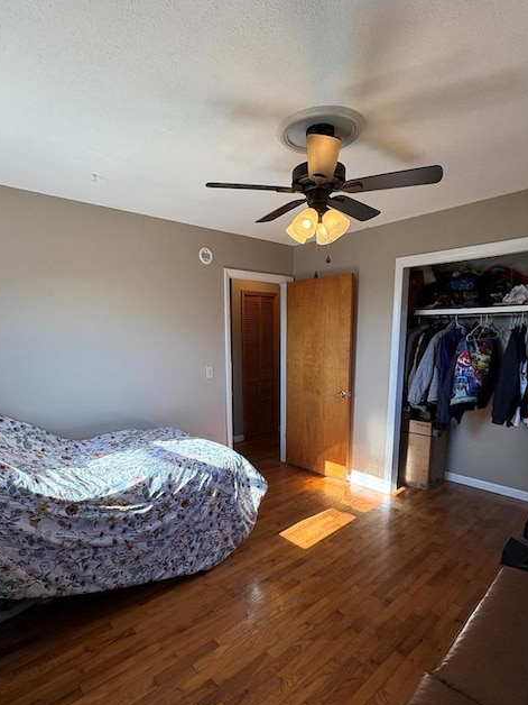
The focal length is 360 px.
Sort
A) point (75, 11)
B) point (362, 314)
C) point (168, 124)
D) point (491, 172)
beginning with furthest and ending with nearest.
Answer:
point (362, 314) → point (491, 172) → point (168, 124) → point (75, 11)

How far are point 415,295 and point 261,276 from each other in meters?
1.37

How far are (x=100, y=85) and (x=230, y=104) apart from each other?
18.6 inches

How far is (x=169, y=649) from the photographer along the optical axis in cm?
145

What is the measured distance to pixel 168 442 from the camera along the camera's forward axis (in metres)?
2.26

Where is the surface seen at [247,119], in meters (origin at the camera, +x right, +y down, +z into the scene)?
(-0.07, -0.94, 1.64)

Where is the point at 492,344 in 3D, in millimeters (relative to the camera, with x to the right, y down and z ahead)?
(1727, -26, 2833)

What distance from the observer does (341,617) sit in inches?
64.3

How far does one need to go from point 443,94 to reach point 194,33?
91 cm

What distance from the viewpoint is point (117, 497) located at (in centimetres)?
162

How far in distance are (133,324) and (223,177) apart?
1.19m

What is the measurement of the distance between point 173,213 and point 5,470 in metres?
2.07

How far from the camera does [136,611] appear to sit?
5.49 ft

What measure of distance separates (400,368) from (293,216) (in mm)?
1487

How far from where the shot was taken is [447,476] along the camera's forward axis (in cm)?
327

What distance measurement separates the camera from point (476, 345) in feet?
9.30

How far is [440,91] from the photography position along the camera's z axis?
4.84ft

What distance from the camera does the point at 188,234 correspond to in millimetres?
3031

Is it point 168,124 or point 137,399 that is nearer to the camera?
point 168,124

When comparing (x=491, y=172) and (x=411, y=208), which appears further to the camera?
(x=411, y=208)

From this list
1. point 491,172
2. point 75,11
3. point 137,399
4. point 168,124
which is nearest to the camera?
point 75,11

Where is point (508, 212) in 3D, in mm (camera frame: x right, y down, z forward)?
(1579, -866, 2547)

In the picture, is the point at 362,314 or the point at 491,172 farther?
the point at 362,314
